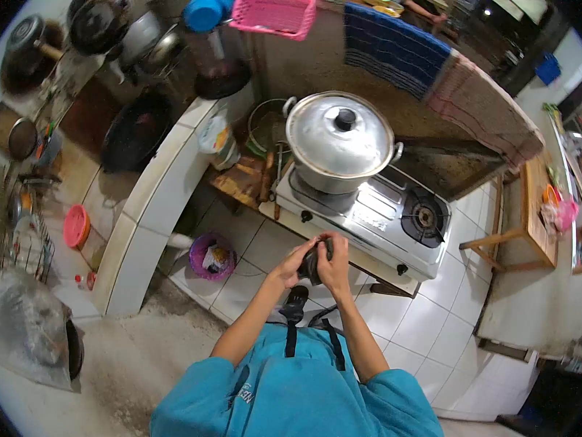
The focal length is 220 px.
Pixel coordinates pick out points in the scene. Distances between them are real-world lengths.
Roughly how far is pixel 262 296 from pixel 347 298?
17.9cm

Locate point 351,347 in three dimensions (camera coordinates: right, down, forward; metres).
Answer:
(0.130, 0.274, 0.405)

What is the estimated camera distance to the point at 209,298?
132.3cm

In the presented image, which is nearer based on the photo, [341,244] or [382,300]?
[341,244]

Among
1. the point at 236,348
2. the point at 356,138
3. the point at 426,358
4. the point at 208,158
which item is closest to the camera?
the point at 236,348

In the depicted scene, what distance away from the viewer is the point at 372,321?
1.265 metres

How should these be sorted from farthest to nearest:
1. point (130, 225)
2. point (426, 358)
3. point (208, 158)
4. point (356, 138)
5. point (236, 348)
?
point (426, 358) → point (208, 158) → point (130, 225) → point (356, 138) → point (236, 348)

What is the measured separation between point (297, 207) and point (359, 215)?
224 millimetres

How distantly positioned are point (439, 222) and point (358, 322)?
0.592m

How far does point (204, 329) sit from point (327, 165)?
3.436 ft

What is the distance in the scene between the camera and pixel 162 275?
122.6 centimetres

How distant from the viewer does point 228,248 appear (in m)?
1.332

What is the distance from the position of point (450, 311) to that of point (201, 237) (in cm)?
182.0

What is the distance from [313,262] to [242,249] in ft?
3.294

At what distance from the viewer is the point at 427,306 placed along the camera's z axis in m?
1.268

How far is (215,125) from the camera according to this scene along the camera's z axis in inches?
28.51

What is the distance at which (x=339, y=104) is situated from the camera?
583 millimetres

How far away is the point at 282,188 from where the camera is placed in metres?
0.802

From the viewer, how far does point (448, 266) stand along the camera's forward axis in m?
1.336

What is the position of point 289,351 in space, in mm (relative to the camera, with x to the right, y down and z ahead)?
(-3, 300, 442)

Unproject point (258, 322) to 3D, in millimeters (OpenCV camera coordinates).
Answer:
(-68, 221, 435)

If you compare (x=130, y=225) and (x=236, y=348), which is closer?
(x=236, y=348)

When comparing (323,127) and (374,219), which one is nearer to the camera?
(323,127)
